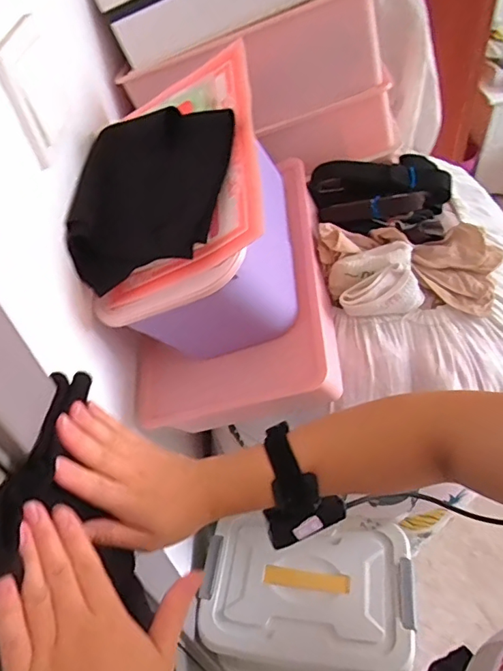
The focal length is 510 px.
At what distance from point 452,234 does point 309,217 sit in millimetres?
174

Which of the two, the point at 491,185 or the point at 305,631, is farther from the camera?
the point at 491,185

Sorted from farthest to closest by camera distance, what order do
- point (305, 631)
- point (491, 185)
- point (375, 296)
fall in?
point (491, 185) → point (305, 631) → point (375, 296)

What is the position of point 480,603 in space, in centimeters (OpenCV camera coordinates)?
(56.0, 65.6, 123.9)

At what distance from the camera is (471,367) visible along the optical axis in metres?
0.557

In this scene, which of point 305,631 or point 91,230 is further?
point 305,631

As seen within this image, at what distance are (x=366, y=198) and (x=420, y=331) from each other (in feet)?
0.607

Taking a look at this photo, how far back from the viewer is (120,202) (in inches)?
17.31

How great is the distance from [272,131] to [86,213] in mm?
277

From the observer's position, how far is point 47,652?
0.279 metres

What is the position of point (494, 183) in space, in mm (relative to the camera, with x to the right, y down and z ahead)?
(1045, -655, 2176)

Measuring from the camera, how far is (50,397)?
0.343m

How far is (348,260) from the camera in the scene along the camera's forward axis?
56.0 centimetres

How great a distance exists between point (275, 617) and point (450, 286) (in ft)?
1.764

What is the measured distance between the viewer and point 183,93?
0.529 meters

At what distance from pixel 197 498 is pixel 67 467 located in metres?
0.108

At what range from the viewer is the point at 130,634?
0.975 ft

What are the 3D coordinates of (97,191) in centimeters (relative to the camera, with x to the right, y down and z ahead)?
(-13.4, -12.4, 43.9)

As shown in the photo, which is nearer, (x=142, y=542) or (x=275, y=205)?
(x=142, y=542)

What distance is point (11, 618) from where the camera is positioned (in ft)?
0.923

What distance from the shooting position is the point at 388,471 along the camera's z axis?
1.249 feet

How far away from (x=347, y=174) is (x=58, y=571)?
52.3 cm

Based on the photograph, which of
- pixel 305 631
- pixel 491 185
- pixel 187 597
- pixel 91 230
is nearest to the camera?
pixel 187 597
